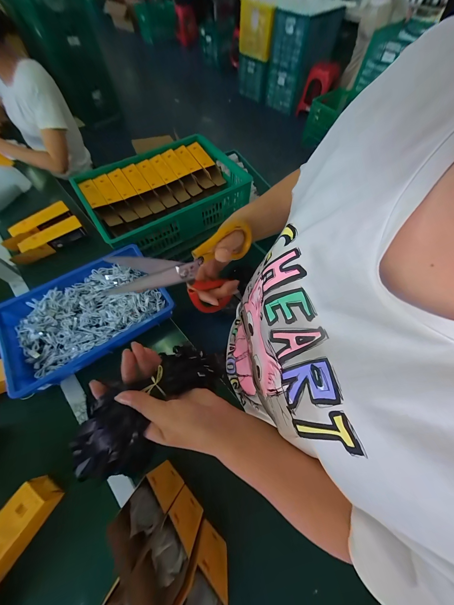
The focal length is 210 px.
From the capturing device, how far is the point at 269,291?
218mm

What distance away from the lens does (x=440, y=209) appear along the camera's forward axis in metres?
0.147

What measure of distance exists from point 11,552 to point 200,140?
1487 millimetres

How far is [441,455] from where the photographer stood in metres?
0.120

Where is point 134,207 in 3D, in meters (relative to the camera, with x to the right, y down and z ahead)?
(-0.412, -0.422, 0.946)

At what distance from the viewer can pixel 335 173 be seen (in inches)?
7.86

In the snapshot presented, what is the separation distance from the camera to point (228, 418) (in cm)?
24.5

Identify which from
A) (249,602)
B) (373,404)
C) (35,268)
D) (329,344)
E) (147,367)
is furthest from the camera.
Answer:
(35,268)

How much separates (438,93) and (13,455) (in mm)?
970

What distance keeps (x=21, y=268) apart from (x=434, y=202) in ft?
3.416

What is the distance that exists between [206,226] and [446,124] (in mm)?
907

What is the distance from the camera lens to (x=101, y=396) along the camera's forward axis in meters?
0.242

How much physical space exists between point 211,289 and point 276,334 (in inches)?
5.13

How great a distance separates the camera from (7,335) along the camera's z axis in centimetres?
59.1

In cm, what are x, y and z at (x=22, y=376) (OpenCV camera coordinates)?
(-51.3, 18.5, 53.5)

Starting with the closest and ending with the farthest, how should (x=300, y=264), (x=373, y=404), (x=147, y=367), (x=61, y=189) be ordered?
(x=373, y=404) < (x=300, y=264) < (x=147, y=367) < (x=61, y=189)

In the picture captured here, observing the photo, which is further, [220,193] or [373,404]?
[220,193]

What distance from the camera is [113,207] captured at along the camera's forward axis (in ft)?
2.991

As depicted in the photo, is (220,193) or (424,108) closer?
(424,108)

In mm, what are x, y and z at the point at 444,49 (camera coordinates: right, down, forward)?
(156, -182, 153)

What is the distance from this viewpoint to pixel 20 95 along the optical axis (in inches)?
33.37

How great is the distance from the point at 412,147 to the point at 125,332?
0.649 metres

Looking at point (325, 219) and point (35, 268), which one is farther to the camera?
point (35, 268)
